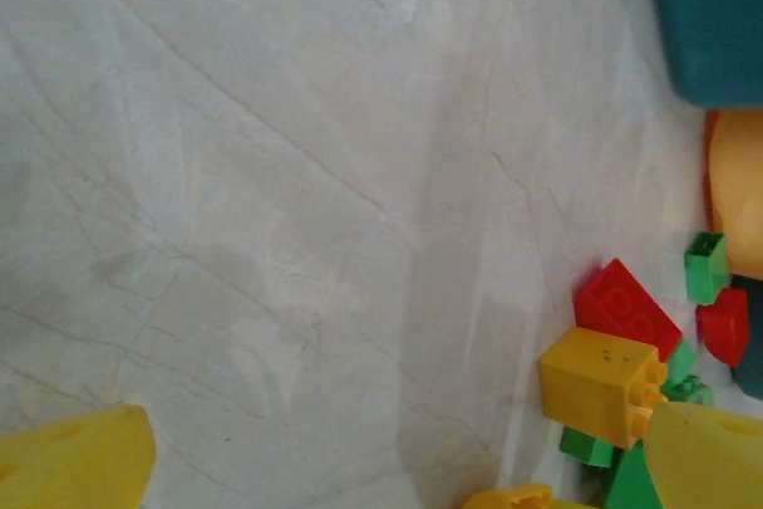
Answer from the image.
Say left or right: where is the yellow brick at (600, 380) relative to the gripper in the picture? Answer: Right
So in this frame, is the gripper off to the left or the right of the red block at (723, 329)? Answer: Left
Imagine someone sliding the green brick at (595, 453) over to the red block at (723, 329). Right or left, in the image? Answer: Right
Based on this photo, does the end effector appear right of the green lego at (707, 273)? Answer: No
